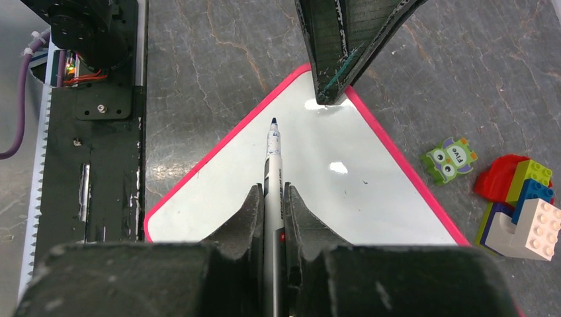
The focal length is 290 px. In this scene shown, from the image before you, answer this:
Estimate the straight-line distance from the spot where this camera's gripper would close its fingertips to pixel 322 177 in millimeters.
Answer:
79

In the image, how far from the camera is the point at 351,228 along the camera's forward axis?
0.216 m

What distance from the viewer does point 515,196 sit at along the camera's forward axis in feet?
1.211

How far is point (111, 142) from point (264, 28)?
0.277 m

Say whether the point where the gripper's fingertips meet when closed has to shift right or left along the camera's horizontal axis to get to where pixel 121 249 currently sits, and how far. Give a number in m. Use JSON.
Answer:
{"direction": "left", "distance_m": 0.017}

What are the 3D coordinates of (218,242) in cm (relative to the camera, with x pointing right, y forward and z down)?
(-1.6, 7.4, 2.1)

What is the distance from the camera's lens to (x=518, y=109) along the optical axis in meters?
0.451

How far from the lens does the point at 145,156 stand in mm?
378

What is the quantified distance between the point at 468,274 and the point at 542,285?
516mm

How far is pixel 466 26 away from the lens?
0.481 m

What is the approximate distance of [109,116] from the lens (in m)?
0.373

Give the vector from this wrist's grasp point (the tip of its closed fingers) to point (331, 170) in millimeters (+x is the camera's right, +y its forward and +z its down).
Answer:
(41, 67, -9)

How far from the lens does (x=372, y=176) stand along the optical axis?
8.02 inches

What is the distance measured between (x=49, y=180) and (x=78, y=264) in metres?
0.415

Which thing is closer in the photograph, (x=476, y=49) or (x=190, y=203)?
(x=190, y=203)

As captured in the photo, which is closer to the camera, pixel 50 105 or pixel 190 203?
pixel 190 203

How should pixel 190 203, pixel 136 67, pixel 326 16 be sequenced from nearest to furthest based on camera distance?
pixel 326 16 < pixel 190 203 < pixel 136 67

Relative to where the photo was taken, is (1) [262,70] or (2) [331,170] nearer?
(2) [331,170]

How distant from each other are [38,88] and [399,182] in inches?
18.14

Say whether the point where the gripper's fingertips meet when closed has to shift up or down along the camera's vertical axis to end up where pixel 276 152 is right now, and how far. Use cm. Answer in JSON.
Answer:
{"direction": "up", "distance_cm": 2.1}

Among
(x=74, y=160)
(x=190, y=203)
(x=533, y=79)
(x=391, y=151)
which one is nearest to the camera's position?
(x=391, y=151)

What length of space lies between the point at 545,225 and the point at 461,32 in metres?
0.328

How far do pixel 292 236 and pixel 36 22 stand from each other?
20.61 inches

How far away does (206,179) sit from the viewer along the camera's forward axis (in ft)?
0.893

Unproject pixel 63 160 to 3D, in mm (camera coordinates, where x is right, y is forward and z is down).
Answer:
(-273, 360, 2)

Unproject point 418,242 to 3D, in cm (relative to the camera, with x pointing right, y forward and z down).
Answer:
(9.6, 19.7, 5.7)

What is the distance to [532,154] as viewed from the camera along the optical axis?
434mm
